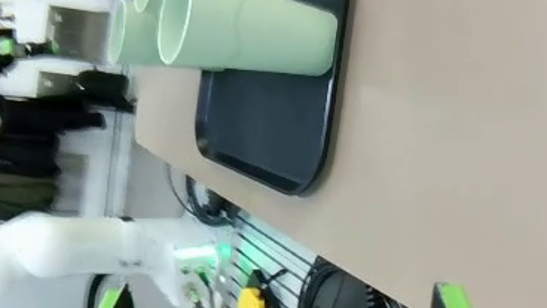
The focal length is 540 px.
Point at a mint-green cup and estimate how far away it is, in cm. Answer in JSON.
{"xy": [219, 24], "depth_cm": 44.0}
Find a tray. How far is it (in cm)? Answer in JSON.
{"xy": [262, 124], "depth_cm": 64.0}
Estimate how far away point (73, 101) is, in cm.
399.1
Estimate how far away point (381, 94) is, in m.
0.457
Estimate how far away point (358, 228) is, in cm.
47.0
